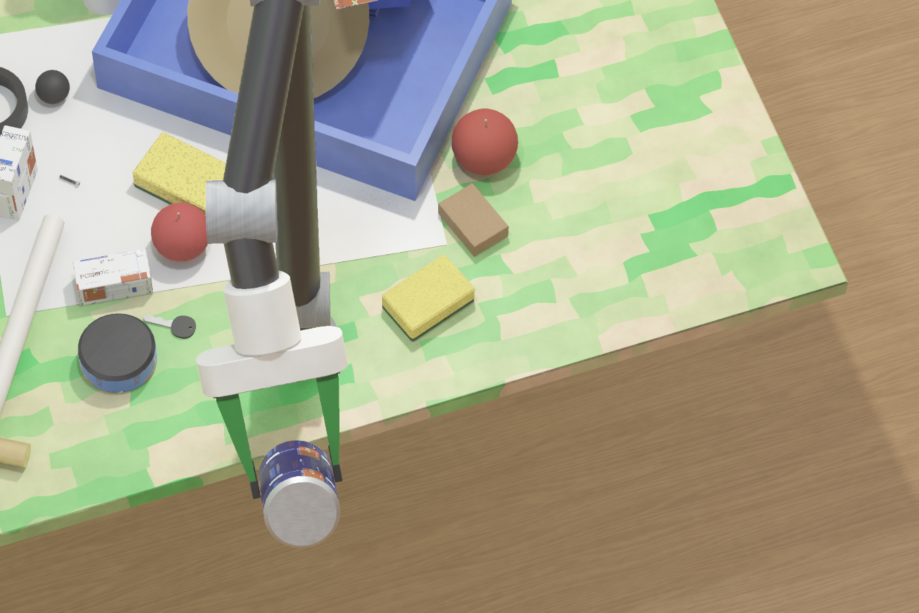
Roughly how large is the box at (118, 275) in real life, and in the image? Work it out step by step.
Physical span ≈ 8.2 cm
Endpoints: (76, 283), (149, 270)
Span in pixels = √((149 - 76)² + (283 - 270)²) = 74 px
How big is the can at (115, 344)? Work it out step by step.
Physical span ≈ 8.8 cm
Endpoints: (110, 314), (125, 391)
Span in pixels = √((125 - 110)² + (391 - 314)²) = 78 px
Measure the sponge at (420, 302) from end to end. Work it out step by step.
Physical span ≈ 9.3 cm
Endpoints: (393, 320), (462, 275)
Span in pixels = √((462 - 393)² + (320 - 275)²) = 82 px
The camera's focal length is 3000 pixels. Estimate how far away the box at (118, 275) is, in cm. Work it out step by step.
Depth = focal length · physical span / span in pixels = 3000 · 8.2 / 74 = 332.4 cm
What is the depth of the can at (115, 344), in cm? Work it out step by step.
Depth = focal length · physical span / span in pixels = 3000 · 8.8 / 78 = 338.5 cm
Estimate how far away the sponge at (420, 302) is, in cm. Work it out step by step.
Depth = focal length · physical span / span in pixels = 3000 · 9.3 / 82 = 340.2 cm
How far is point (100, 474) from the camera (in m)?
3.237
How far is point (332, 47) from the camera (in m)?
3.477
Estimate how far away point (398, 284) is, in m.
3.329
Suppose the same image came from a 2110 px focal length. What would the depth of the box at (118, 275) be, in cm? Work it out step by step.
Depth = focal length · physical span / span in pixels = 2110 · 8.2 / 74 = 233.8 cm
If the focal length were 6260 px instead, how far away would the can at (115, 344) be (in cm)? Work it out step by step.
Depth = focal length · physical span / span in pixels = 6260 · 8.8 / 78 = 706.3 cm
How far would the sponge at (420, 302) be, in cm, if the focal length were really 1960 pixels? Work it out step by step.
Depth = focal length · physical span / span in pixels = 1960 · 9.3 / 82 = 222.3 cm
